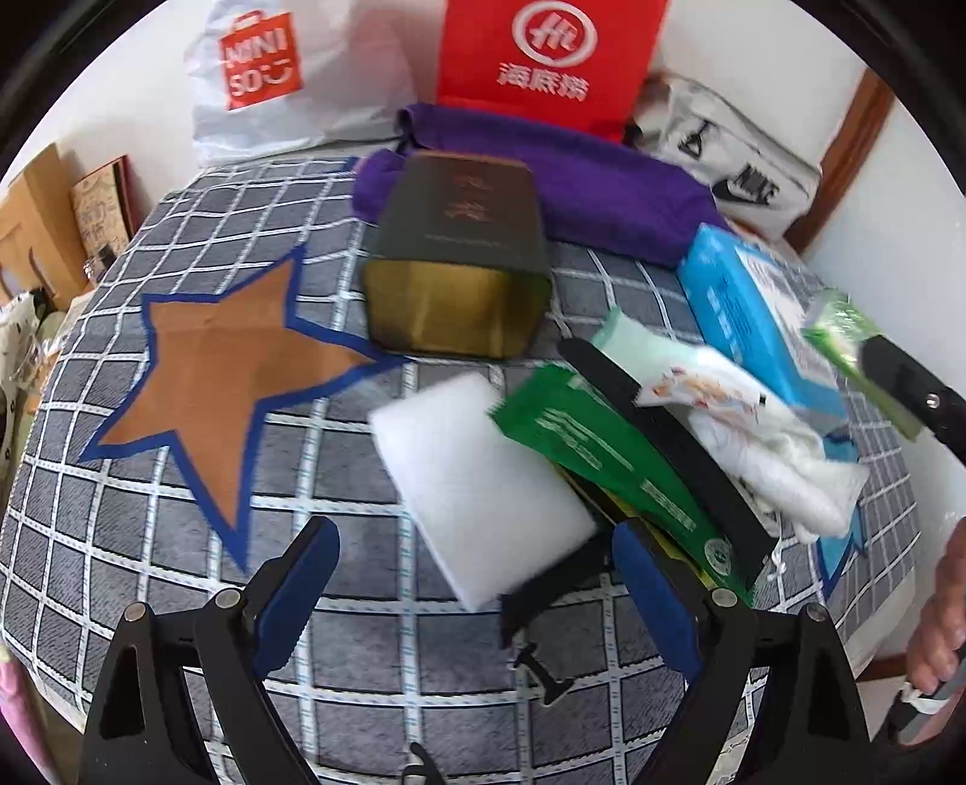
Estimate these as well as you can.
Operator: How wide should I open the fingers to get around the white foam block @ <498, 516>, in inches?
Robot: 1.7 inches
Operator: Estimate the physical length of the white foam block @ <498, 516> from the picture. Answer in inches.
Robot: 3.0 inches
